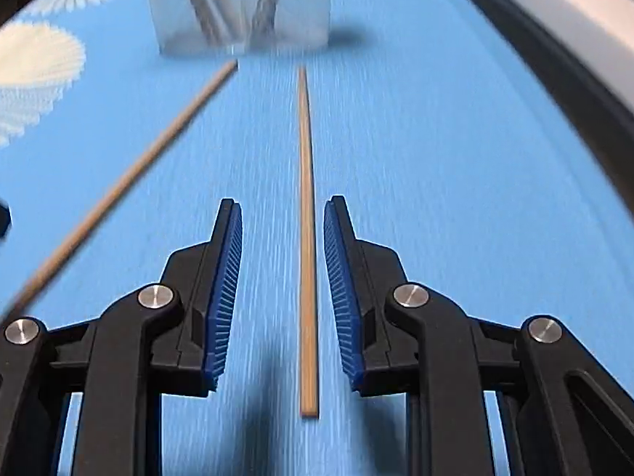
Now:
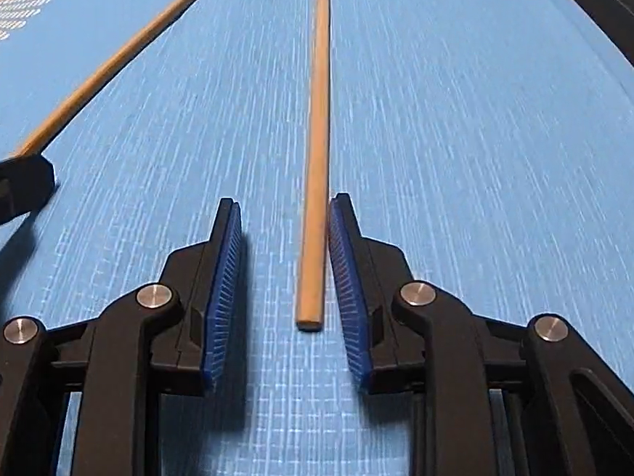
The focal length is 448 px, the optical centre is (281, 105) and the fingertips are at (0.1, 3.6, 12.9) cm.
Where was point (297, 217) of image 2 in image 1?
[293, 331]
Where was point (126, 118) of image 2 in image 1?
[141, 246]
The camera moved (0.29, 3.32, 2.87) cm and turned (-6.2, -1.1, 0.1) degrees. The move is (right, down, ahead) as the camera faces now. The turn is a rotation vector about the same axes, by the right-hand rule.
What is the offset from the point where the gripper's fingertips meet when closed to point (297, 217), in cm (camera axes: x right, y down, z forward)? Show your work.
Match in image 1: (293, 331)
Lens distortion: too large to triangulate
Depth by eye ≈ 13.1 cm
Right of the camera = (x − centre x) × depth ÷ focal length = (297 − 281) × 13.1 ÷ 448 = 0.5 cm
Down from the camera = (y − centre y) × depth ÷ focal length = (217 − 105) × 13.1 ÷ 448 = 3.3 cm
Offset = (right, down, depth) − fingertips = (0.5, 3.3, 13.1) − (0.1, 3.6, 12.9) = (0.4, -0.3, 0.2) cm
Would closing now pinch that exact spot? yes
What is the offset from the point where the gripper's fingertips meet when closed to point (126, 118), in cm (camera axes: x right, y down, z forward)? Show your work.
Match in image 1: (141, 246)
Lens distortion: too large to triangulate
Depth by eye ≈ 16.8 cm
Right of the camera ≈ -6.1 cm
Down from the camera ≈ 0.5 cm
Offset = (right, down, depth) − fingertips = (-6.1, 0.5, 16.8) − (0.1, 3.6, 12.9) = (-6.2, -3.1, 3.9) cm
Would closing now pinch that exact spot? no
